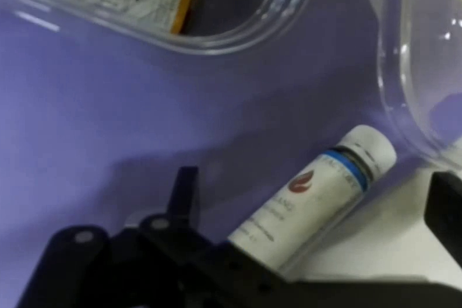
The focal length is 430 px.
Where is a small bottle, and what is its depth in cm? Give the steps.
Pixel: (315, 200)
Edges: (296, 176), (338, 221)
Span in pixels = √((338 − 296)² + (221 − 176)²) = 62 px
Real span ≈ 2.3 cm
Depth = focal length × real span / span in pixels = 430 × 2.3 / 62 = 16.0 cm
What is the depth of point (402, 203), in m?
0.197
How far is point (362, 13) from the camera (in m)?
0.194
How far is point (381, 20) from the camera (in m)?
0.198
